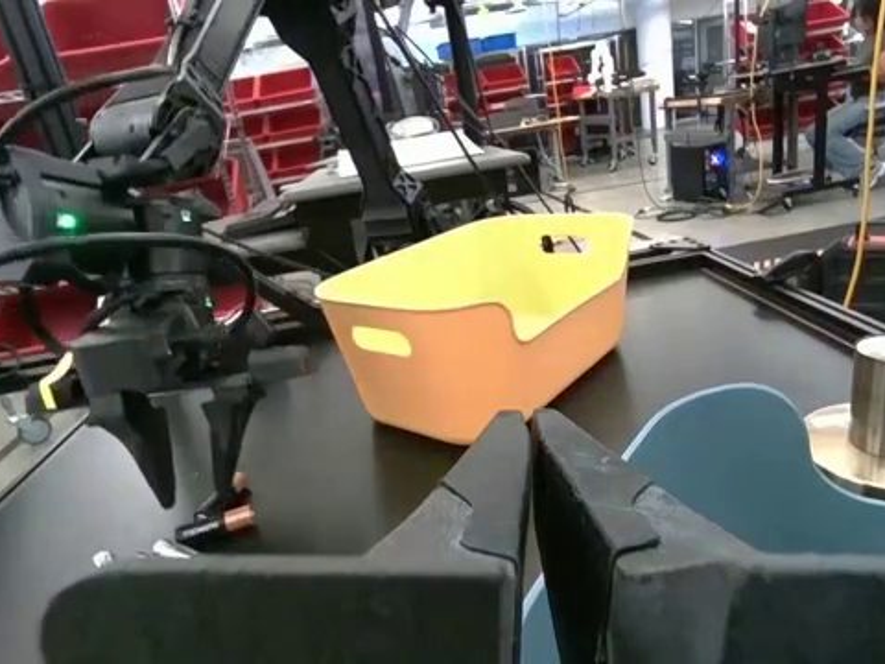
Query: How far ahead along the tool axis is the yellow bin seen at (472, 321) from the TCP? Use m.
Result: 0.288
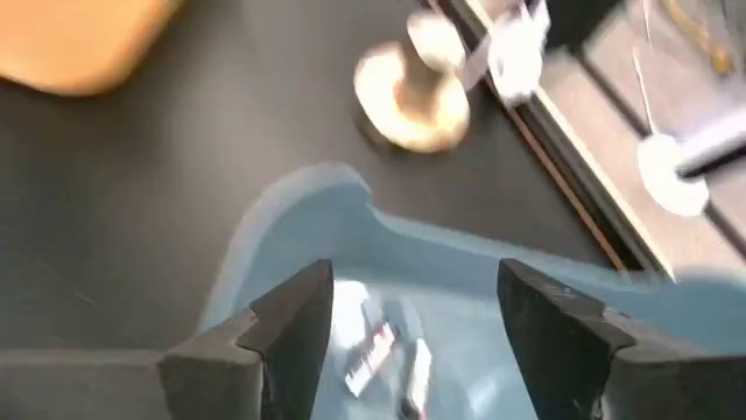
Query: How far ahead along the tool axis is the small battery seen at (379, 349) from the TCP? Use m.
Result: 0.119
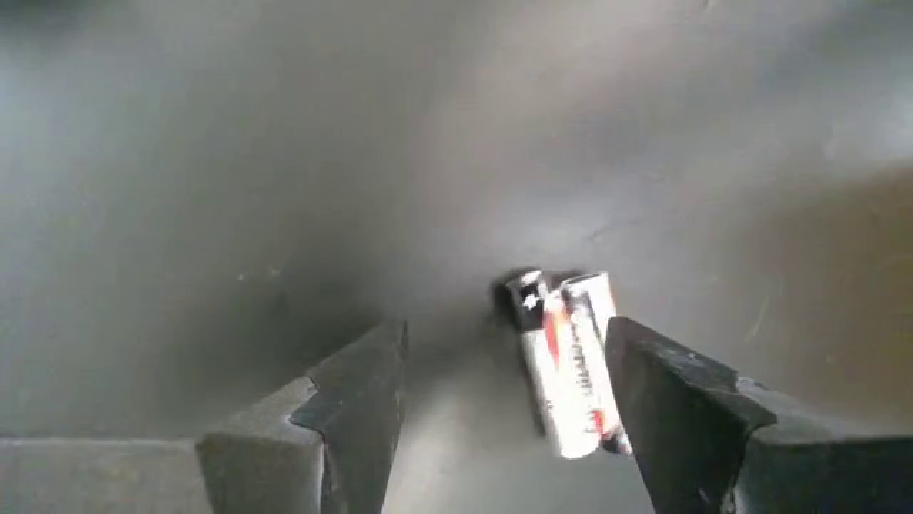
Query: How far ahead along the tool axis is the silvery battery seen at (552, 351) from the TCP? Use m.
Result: 0.023
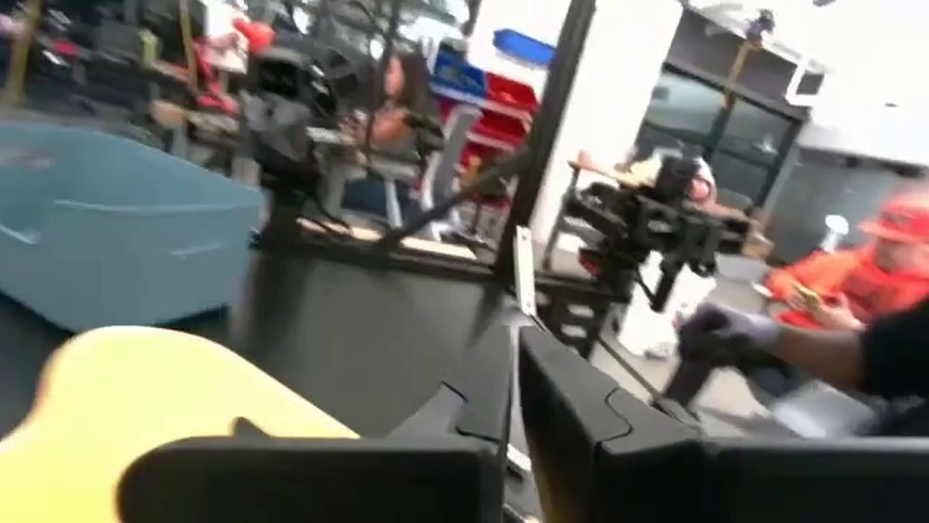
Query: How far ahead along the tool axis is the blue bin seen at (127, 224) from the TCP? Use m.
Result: 0.267
